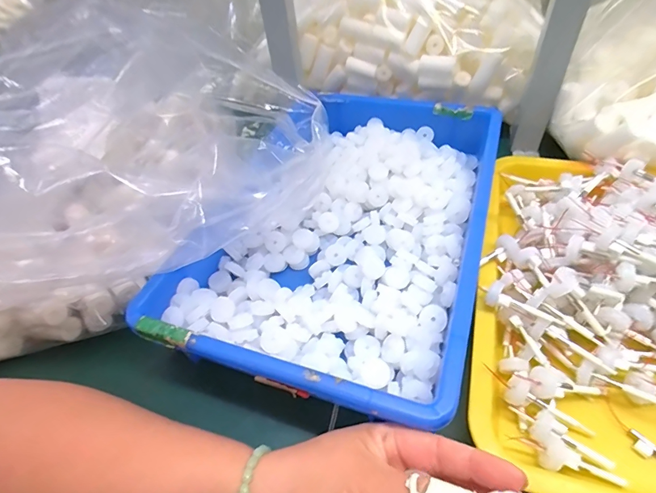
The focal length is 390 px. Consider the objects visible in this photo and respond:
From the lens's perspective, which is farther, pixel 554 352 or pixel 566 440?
pixel 554 352

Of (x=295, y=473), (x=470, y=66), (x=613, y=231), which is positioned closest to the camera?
(x=295, y=473)

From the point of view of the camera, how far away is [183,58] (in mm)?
400

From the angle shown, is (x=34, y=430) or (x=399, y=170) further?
(x=399, y=170)

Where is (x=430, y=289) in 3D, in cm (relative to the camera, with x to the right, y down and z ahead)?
(8.6, 3.6, 32.5)

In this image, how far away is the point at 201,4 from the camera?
599mm

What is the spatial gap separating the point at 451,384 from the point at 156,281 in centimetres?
23.3

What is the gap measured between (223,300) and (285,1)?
0.337 metres

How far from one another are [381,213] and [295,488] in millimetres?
263

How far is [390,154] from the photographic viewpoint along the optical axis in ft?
1.398

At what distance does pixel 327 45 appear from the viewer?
1.633 ft

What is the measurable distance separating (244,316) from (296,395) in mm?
76

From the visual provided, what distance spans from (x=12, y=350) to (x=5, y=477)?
0.161 m

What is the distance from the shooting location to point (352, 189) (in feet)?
1.342

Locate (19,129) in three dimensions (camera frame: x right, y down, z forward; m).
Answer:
(-0.237, -0.090, 0.298)

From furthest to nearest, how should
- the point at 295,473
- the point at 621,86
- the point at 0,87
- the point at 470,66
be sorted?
the point at 470,66, the point at 621,86, the point at 0,87, the point at 295,473

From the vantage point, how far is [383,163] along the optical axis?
0.422 m

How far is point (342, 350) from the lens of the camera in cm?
31.1

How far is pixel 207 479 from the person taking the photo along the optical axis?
8.47 inches

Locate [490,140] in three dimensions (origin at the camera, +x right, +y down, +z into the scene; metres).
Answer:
(0.169, -0.111, 0.406)

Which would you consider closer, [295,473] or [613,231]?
[295,473]

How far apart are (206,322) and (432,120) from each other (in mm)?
347

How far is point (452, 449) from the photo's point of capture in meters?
0.213
